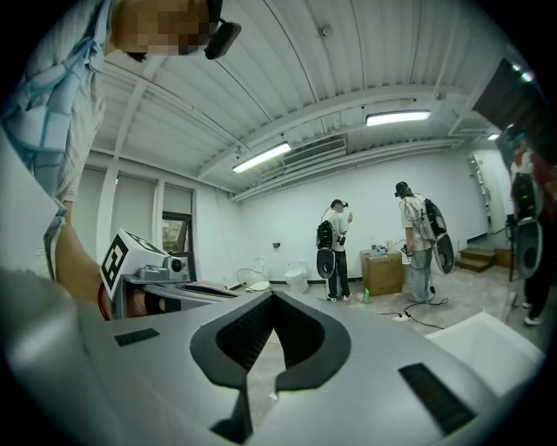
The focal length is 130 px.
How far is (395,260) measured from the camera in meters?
1.526

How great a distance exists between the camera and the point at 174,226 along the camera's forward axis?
2.433 metres

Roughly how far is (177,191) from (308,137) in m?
2.901

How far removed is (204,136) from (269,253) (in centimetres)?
294.1

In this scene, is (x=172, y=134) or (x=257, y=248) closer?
(x=172, y=134)

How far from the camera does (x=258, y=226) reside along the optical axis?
3.638m

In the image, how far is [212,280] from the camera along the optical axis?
8.871ft

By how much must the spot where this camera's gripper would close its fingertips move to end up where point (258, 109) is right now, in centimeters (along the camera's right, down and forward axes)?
(-22.8, -168.0, 134.4)

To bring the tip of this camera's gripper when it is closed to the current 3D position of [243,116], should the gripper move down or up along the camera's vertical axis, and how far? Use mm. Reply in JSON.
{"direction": "up", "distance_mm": 1632}

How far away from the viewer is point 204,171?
2.382 m

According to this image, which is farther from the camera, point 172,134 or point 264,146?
point 264,146

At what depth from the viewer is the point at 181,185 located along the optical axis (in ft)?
7.891

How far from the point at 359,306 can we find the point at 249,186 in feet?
12.290

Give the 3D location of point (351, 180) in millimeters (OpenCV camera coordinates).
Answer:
(1695, -1027, 2595)

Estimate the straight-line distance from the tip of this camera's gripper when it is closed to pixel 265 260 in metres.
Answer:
3.493

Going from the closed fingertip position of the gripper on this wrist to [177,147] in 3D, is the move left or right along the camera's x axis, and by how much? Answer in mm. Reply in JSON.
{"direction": "left", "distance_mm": 1668}

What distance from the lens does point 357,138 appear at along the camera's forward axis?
2.080 m

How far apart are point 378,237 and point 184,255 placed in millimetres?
4138

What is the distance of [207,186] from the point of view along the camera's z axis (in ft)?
9.792

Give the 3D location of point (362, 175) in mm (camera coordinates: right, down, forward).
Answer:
(1933, -1136, 2480)

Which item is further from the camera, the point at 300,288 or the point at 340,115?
the point at 300,288

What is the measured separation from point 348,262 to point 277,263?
1716 mm

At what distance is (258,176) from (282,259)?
7.237 ft

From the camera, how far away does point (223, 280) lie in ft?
9.650

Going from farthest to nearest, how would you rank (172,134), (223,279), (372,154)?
(223,279)
(372,154)
(172,134)

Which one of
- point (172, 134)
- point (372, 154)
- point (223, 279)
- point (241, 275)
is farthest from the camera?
point (241, 275)

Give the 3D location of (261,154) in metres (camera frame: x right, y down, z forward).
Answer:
(-0.225, -1.205, 2.020)
